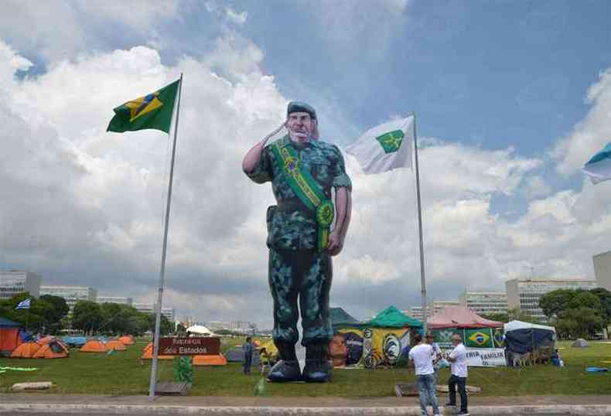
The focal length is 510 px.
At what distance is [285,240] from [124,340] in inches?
1770

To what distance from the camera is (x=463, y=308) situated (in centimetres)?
2694

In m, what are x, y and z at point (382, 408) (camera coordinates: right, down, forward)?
(1.60, 4.19, 10.61)

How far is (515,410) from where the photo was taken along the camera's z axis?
34.8ft

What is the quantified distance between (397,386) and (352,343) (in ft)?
36.3

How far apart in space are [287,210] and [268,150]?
2169mm

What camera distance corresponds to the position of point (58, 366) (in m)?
23.2

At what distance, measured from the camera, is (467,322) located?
25422mm

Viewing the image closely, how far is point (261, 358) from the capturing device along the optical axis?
21.3 meters

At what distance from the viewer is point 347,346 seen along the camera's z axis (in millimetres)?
23672

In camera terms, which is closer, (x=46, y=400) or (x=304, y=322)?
(x=46, y=400)

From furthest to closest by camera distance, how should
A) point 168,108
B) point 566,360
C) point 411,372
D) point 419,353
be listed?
point 566,360
point 411,372
point 168,108
point 419,353

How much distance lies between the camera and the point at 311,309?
15.4 metres

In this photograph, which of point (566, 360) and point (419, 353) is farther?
point (566, 360)

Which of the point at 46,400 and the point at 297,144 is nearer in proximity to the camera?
the point at 46,400

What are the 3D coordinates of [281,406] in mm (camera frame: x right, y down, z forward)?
(-498, 4186, 10734)

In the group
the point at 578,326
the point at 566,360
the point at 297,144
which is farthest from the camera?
the point at 578,326

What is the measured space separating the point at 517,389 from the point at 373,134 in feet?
27.0

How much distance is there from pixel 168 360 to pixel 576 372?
2254 centimetres

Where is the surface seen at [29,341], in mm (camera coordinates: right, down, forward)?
(-18325, 8867, 33812)

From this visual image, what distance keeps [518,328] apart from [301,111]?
17.5 meters

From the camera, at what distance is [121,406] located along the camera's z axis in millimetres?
10828

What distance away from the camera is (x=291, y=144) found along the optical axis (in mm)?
16359
